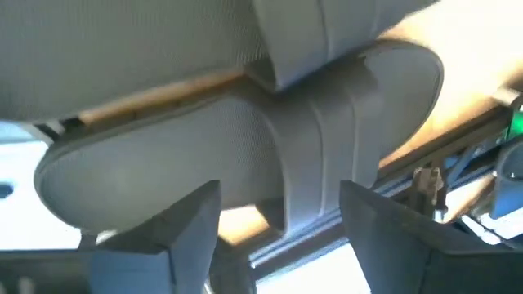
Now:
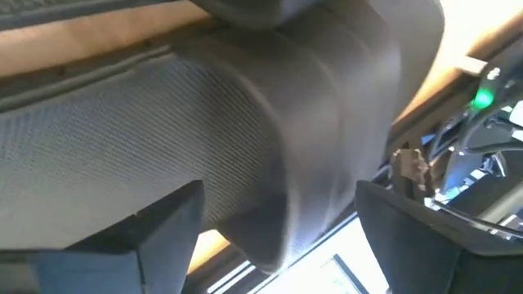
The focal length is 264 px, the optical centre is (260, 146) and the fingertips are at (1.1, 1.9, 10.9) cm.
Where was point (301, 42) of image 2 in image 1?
[303, 92]
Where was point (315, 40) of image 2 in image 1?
[314, 90]
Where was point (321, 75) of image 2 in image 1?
[311, 113]
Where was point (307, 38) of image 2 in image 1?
[309, 89]
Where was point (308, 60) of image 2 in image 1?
[304, 104]
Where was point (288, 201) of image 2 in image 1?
[284, 190]
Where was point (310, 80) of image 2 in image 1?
[303, 116]
